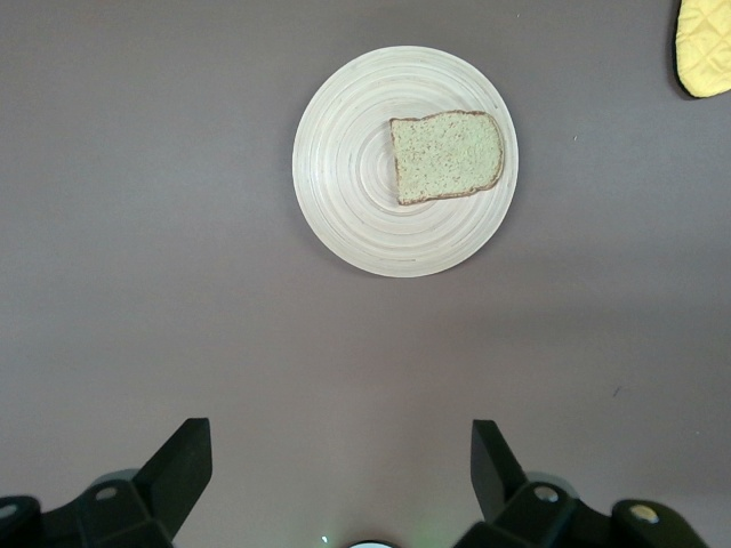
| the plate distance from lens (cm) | 62.6 |
